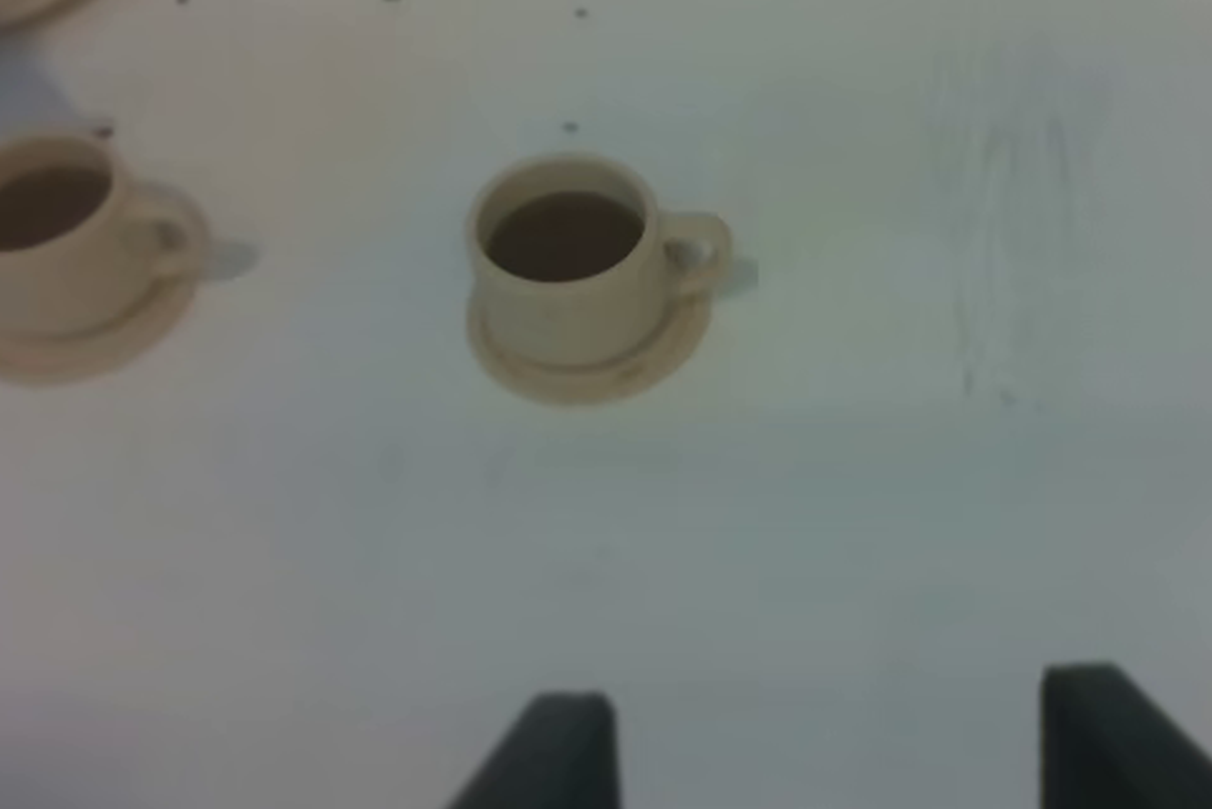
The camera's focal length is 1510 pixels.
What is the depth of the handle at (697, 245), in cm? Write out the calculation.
Physical size ~ 2.5 cm
Opposite edges: (697, 215), (697, 293)
Size in the image = 293 - 215 = 78 px
Distance from the camera = focal length * physical size / size in the image = 1510 * 2.5 / 78 = 48.4 cm
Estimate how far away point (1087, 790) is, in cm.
10.2
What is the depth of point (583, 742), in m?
0.103
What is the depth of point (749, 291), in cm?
48.4
